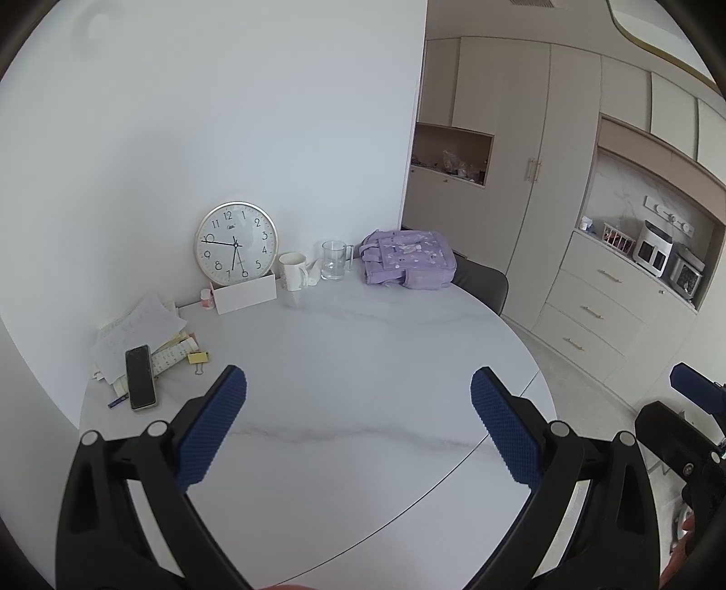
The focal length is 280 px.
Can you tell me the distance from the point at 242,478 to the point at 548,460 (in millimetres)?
497

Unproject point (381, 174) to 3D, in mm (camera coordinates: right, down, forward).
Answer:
(93, -471, 1020)

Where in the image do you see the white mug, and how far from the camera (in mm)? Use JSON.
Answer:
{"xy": [291, 271], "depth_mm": 843}

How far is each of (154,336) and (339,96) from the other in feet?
2.94

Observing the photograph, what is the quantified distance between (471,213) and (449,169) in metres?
0.55

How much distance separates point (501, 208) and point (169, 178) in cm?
213.5

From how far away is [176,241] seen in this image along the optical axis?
65.8 centimetres

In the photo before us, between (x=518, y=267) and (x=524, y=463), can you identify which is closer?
(x=524, y=463)

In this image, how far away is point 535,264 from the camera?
1.80m

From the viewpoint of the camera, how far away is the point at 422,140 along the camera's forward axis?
2.50 meters

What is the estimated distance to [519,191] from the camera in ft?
5.68

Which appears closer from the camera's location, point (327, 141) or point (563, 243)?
point (327, 141)

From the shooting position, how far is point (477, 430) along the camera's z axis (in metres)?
0.51

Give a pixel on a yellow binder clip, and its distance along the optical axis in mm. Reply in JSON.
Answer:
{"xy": [198, 359], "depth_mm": 577}

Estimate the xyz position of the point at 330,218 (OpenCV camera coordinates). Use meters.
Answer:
(-0.100, -0.272, 0.971)

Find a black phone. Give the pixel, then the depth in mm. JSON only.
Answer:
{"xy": [140, 378], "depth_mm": 468}

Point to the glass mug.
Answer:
(334,260)

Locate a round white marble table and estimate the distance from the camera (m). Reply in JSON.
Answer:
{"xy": [363, 363], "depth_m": 0.655}

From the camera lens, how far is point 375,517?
1.153ft

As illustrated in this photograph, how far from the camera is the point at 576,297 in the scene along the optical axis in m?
1.58

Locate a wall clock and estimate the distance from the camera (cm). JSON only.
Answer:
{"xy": [236, 243], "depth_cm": 74.9}

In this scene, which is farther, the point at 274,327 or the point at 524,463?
the point at 274,327

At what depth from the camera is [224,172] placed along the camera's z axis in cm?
65.5
